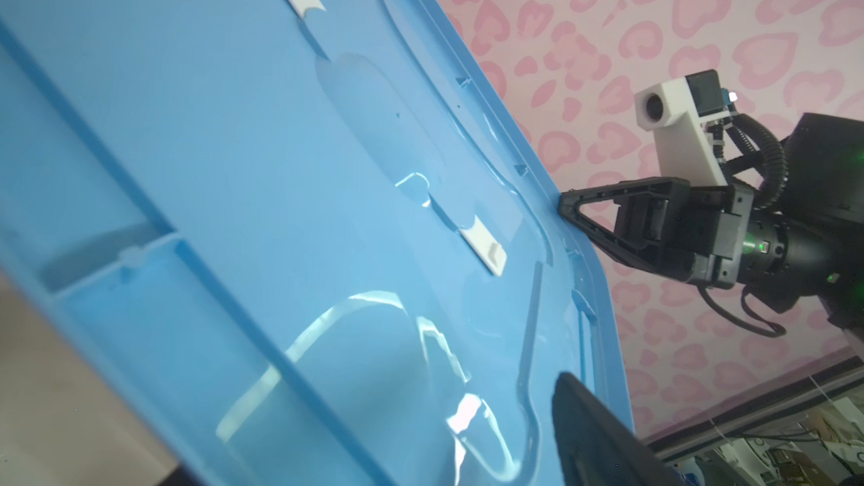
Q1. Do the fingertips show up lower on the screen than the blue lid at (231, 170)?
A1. Yes.

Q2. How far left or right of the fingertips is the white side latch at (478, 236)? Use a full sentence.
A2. The lateral shift required before the jaws line up with the white side latch at (478, 236) is 0.031 m right.

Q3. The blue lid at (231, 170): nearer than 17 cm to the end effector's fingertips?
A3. yes

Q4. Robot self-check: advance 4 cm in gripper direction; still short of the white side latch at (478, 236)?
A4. yes

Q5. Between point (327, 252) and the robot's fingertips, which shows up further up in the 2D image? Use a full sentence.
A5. In the 2D image, point (327, 252) appears further up.

